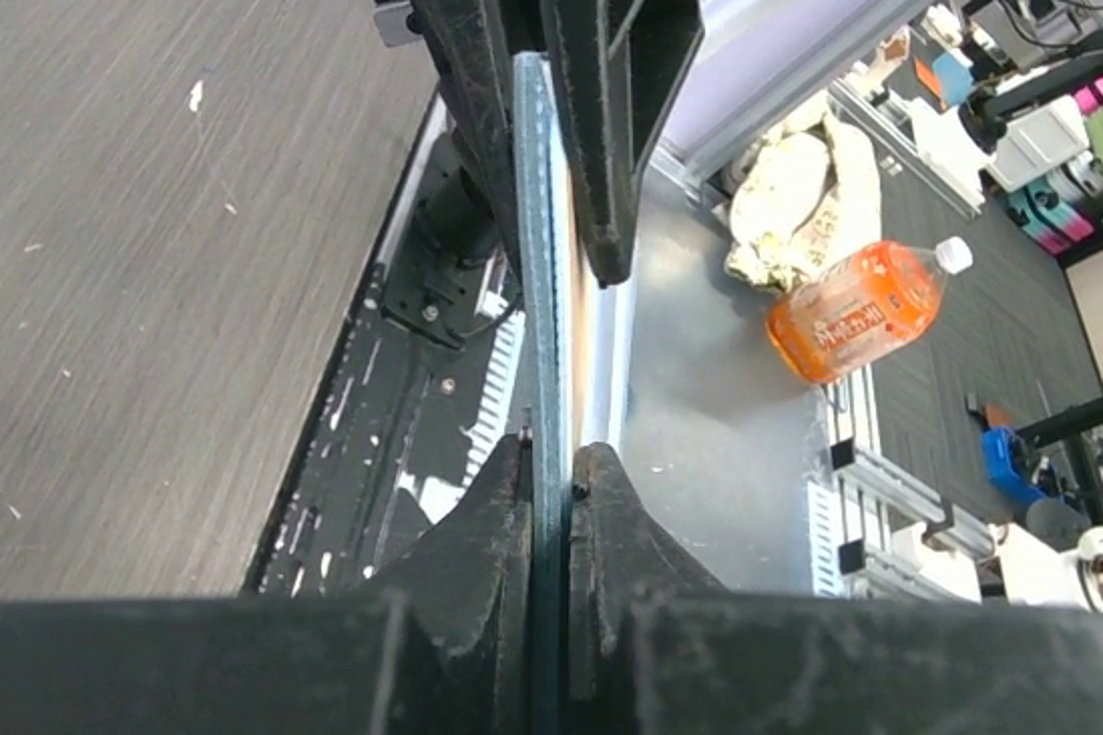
**Question:** Can you estimate how long the orange bottle is? Answer in a sentence.
**Answer:** It measures roughly 20.5 cm.

**Question:** Can you tell whether the orange bottle is broader than 22 cm?
**Answer:** No.

